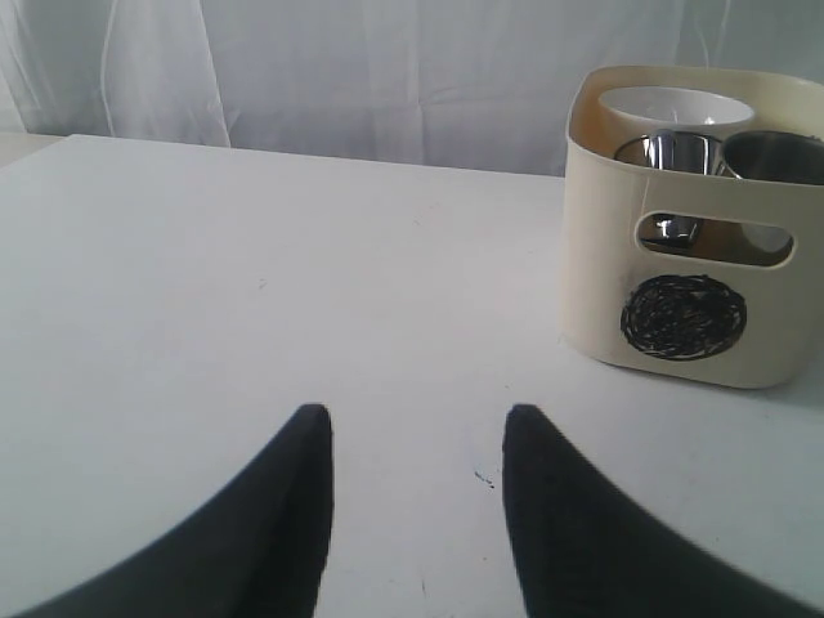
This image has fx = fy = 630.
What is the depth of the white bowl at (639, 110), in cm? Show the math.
Real span ≈ 13.0 cm
Edges: (604, 119), (748, 105)
Span in the image = √((748 - 604)² + (119 - 105)²) = 145 px
Distance = focal length × real span / span in the image = 630 × 13.0 / 145 = 56.5 cm
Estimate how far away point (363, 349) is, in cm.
47.1
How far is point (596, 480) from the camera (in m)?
0.088
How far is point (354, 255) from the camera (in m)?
0.597
